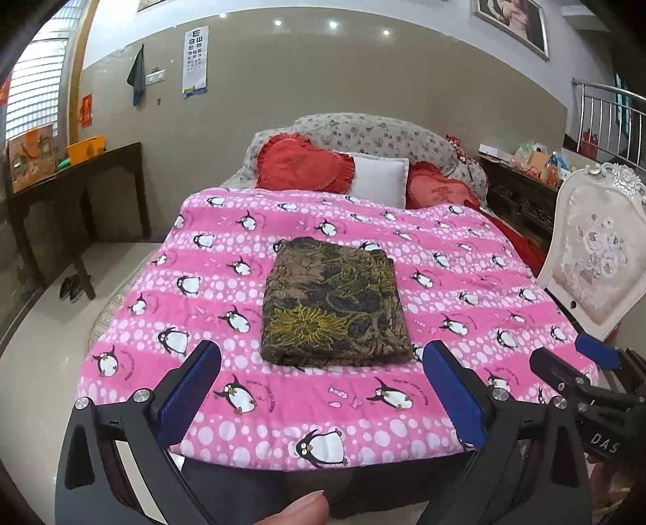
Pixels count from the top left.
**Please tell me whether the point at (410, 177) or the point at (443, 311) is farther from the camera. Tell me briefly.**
The point at (410, 177) lies farther out.

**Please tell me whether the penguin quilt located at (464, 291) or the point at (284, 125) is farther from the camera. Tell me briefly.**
The point at (284, 125) lies farther out.

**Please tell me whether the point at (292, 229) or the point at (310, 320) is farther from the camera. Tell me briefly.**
The point at (292, 229) lies farther out.

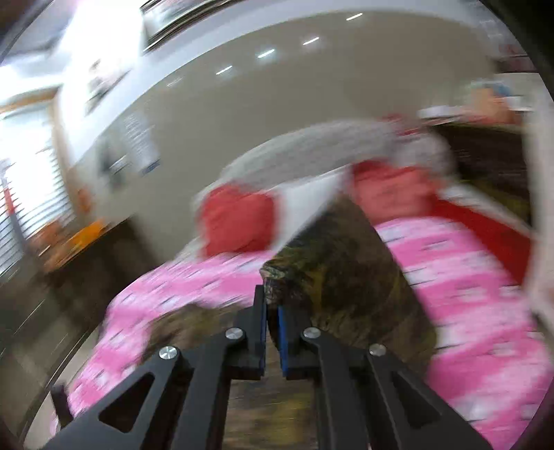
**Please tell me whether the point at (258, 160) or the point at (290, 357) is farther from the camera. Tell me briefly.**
The point at (258, 160) lies farther out.

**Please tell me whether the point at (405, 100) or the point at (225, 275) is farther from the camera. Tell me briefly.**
The point at (405, 100) lies farther out.

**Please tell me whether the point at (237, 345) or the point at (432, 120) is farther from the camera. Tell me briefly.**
The point at (432, 120) lies farther out.

